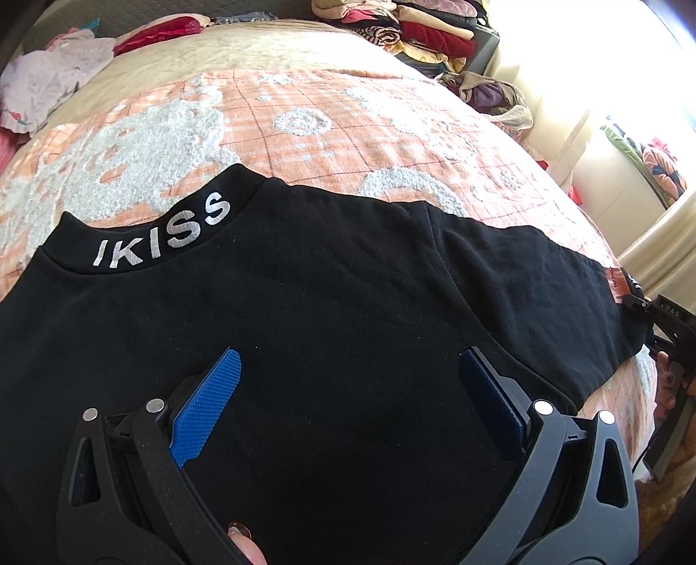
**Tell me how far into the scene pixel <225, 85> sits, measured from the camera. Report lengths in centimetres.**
27.9 centimetres

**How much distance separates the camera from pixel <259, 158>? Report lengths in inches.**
7.7 inches

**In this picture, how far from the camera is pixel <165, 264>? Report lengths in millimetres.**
117 millimetres

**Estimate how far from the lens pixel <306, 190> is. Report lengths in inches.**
6.4 inches

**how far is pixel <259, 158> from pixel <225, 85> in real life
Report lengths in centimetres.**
21.8 centimetres

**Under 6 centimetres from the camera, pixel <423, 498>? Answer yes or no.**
no

